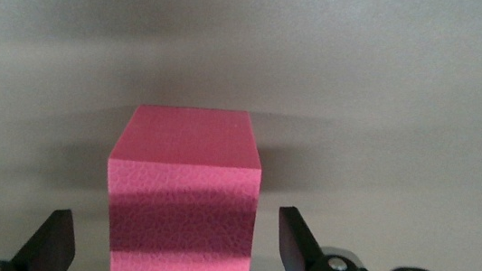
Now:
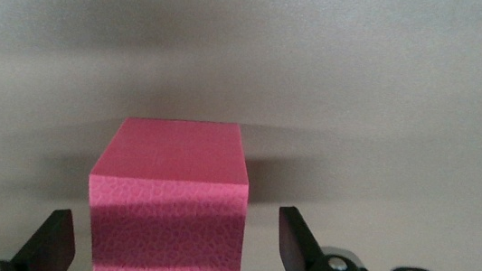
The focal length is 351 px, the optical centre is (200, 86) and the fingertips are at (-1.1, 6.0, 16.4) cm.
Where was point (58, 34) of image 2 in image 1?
[72, 23]
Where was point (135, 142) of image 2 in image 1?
[149, 128]
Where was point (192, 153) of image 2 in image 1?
[205, 139]
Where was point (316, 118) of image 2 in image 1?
[323, 107]
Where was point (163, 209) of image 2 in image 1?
[178, 191]
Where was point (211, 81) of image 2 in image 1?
[221, 70]
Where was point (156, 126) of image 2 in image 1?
[169, 113]
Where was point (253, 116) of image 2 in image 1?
[262, 104]
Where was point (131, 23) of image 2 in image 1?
[144, 13]
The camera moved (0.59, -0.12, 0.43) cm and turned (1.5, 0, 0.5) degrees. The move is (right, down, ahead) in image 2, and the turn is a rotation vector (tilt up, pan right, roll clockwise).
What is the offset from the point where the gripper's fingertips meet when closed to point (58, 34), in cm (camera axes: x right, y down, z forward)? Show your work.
Match in image 1: (72, 23)
Lens distortion: small, but the shift is too small to rely on once the turn is undone
Depth by eye ≈ 17.3 cm
Right of the camera = (x - centre x) · depth / focal length = (58 - 200) · 17.3 / 351 = -7.0 cm
Down from the camera = (y - centre y) · depth / focal length = (34 - 86) · 17.3 / 351 = -2.6 cm
From the fingertips = (right, down, depth) - fingertips = (-7.0, -2.6, 17.3) - (-1.1, 6.0, 16.4) = (-5.9, -8.6, 0.9) cm
Between the fingers? no
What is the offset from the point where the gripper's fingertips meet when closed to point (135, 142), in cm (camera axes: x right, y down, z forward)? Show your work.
Match in image 1: (149, 128)
Lens distortion: small
With the camera's turn undone = (149, 128) rotated by (-1.5, 0, -0.5) degrees = (149, 138)
Shift in x = 149 - 135 = 14 px
Pixels from centre = 149 - 200 = -51 px
Depth = (focal length · move right - pixels from centre · move ahead) / shift = (351 · 0.59 - (-51) · 0.43) / 14 = (207.09 - (-21.93)) / 14 = 229.02 / 14 = 16.4 cm
Right of the camera = (x - centre x) · depth / focal length = (135 - 200) · 16.4 / 351 = -3.0 cm
Down from the camera = (y - centre y) · depth / focal length = (142 - 86) · 16.4 / 351 = 2.6 cm
From the fingertips = (right, down, depth) - fingertips = (-3.0, 2.6, 16.4) - (-1.1, 6.0, 16.4) = (-1.9, -3.4, 0.0) cm
Between the fingers? no
